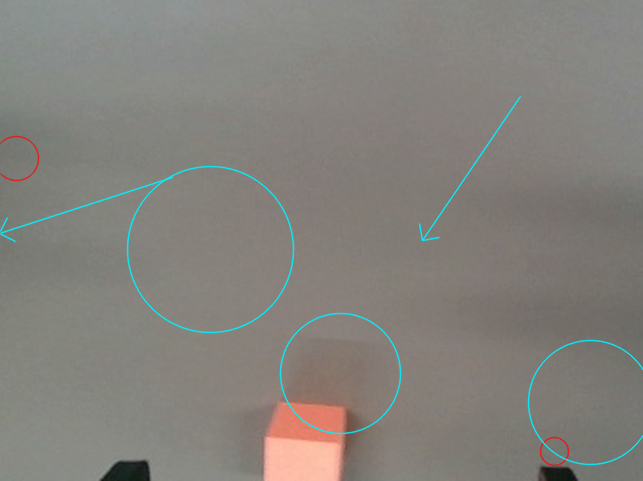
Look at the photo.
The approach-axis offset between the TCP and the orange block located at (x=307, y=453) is 36.2 cm.
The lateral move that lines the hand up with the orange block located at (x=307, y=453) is 5.7 cm to the left.
